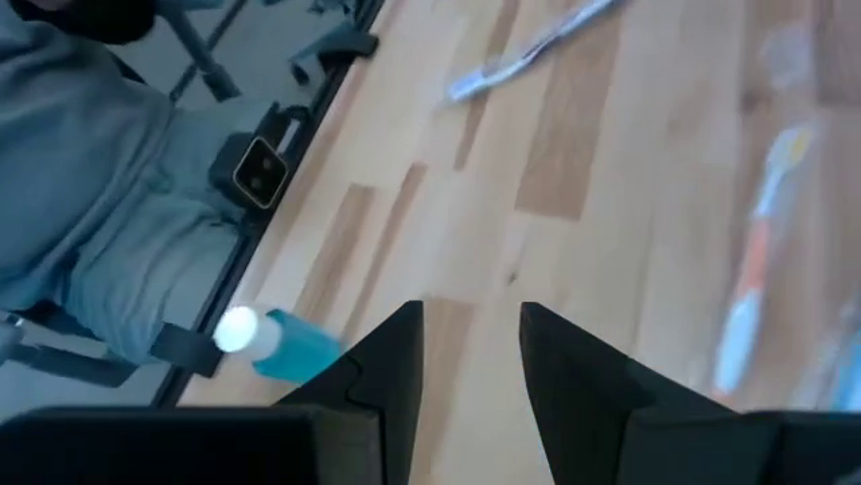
Judging by the image, how wide do you think the white cap is (m)? Reply in plain English.
Answer: I'd say 0.021 m.
Let me check the distance from the plastic-wrapped toothbrush seen at (503, 68) to the white cap seen at (246, 336). Report lengths in m. Reply in plain English.
Answer: Roughly 0.284 m.
Which of the white cap and the plastic-wrapped toothbrush seen at (503, 68) is the camera farther from? Reply in plain English.
Answer: The plastic-wrapped toothbrush sits farther back.
